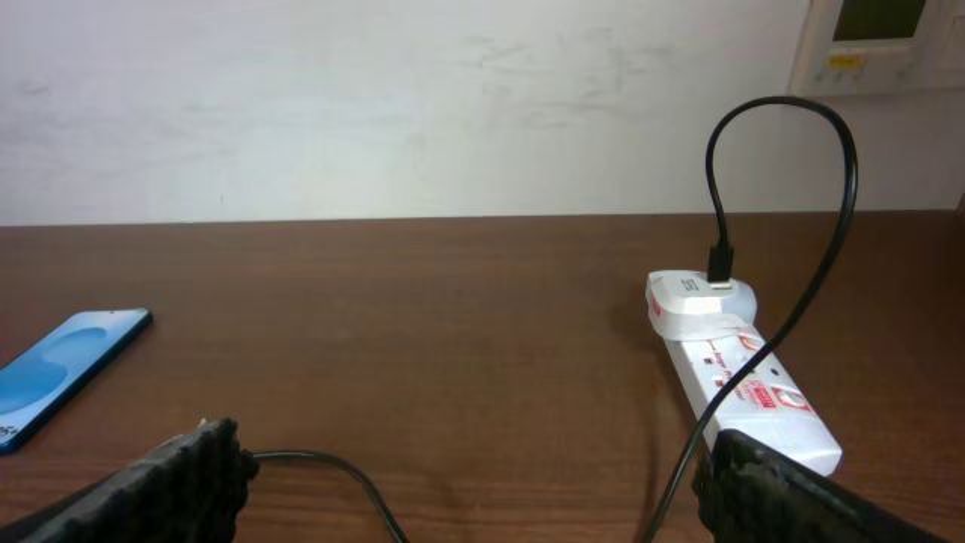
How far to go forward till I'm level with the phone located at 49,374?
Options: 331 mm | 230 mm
230 mm
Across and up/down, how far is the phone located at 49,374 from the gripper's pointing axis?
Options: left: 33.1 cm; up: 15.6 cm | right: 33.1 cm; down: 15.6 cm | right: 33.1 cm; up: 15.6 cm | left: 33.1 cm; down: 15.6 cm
left: 33.1 cm; down: 15.6 cm
